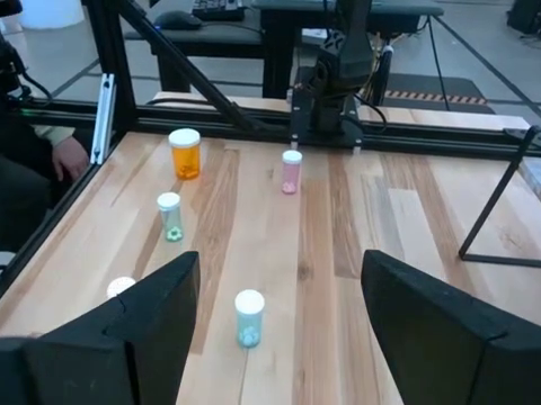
Q1. You're trying to reach the small pink bottle @ (292, 155). Move left or right?
A1. Right.

Q2. How far off is the small pink bottle @ (292, 155) from whoever took this picture in cm?
A2. 51.0 centimeters.

